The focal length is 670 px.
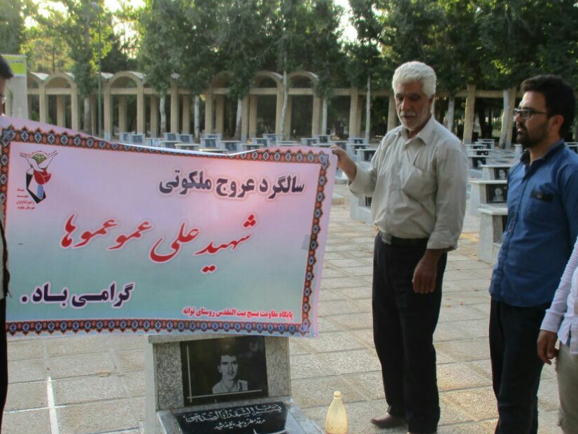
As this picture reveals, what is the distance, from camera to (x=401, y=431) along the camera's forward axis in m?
3.66

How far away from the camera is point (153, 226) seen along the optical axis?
3327 millimetres

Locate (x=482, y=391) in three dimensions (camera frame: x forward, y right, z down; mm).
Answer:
(4340, 1250, 1130)

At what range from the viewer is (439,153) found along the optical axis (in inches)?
132

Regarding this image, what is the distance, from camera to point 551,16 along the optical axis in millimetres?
29016

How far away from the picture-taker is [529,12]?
29.1 m

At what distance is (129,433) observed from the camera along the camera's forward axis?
3.56 metres

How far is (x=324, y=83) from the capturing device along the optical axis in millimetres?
33056

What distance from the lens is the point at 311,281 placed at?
3559 millimetres

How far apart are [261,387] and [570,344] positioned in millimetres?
1581

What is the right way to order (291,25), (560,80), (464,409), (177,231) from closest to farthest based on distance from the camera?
(560,80) < (177,231) < (464,409) < (291,25)

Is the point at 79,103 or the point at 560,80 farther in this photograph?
the point at 79,103

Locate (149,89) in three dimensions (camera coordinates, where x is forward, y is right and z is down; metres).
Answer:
(35.96, -7.41, -6.74)

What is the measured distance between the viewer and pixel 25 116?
42.3ft

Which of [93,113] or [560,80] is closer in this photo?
[560,80]

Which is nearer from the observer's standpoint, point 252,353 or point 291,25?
point 252,353

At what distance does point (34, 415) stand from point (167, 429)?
3.86 feet

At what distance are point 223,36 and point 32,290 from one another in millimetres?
31089

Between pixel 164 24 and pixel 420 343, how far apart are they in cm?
3193

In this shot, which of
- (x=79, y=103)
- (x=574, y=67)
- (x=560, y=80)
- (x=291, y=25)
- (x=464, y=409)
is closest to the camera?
(x=560, y=80)

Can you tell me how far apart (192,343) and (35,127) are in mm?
1276

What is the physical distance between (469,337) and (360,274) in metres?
2.46

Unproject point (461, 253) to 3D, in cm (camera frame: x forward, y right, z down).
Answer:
(935, 237, 50)
